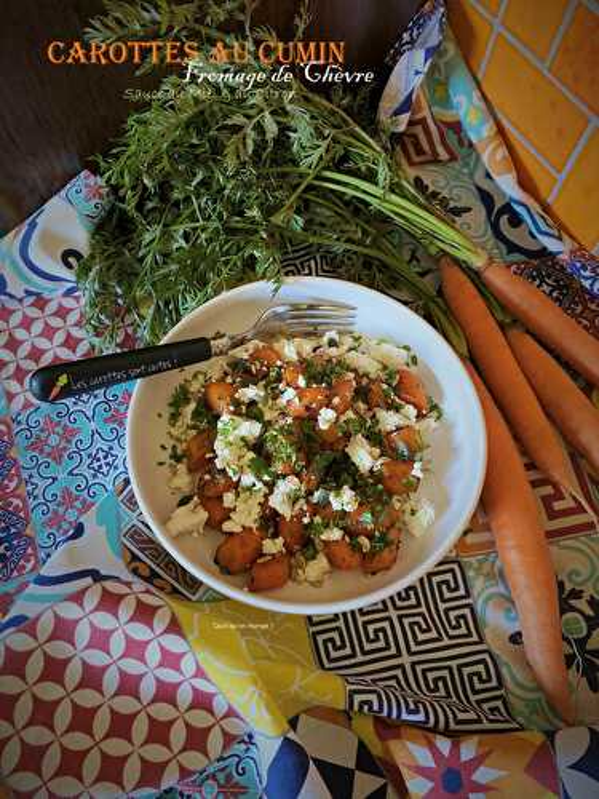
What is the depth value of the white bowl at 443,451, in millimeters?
544 millimeters
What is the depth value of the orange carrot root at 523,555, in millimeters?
524 millimeters
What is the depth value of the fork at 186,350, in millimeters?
515 millimeters
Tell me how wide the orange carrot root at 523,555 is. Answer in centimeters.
2.7 centimeters
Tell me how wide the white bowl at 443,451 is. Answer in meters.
0.207 meters
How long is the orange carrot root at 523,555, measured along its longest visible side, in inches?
8.5 inches
